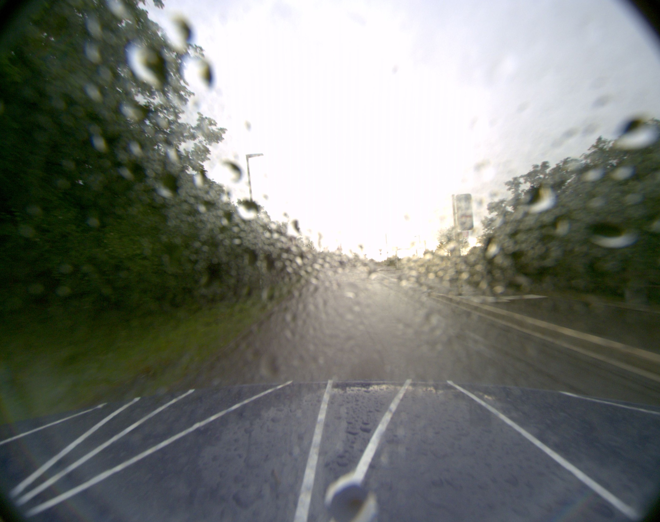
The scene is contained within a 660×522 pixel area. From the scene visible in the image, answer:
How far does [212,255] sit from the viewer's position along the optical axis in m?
7.69

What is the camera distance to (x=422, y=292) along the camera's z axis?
10.2 metres

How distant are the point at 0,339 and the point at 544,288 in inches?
561

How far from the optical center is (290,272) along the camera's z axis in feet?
57.9

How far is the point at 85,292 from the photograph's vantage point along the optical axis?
17.2 ft

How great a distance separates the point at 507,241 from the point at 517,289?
6.14ft

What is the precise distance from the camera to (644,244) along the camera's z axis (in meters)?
6.30

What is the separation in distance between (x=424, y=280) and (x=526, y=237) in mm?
6526

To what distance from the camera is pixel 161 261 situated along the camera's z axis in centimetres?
579

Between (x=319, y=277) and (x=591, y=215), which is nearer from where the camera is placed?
(x=591, y=215)

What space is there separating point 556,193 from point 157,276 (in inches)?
608

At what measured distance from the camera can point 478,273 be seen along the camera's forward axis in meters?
12.2

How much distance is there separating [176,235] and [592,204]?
12.1 m

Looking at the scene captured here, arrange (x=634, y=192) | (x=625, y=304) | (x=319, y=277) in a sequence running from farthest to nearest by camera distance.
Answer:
1. (x=319, y=277)
2. (x=634, y=192)
3. (x=625, y=304)

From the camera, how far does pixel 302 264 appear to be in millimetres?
19779

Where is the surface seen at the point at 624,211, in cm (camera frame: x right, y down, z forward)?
(866, -154, 684)

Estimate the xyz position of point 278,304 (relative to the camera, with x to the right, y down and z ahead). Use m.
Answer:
(-1.92, 1.49, 8.48)

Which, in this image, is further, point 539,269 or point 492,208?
point 492,208

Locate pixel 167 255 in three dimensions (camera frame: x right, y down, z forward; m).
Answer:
(-4.39, -0.21, 6.22)

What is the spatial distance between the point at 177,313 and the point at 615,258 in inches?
500

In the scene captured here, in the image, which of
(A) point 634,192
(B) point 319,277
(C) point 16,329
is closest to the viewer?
(C) point 16,329

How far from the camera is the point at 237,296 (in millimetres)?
11142

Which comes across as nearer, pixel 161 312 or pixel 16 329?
pixel 16 329
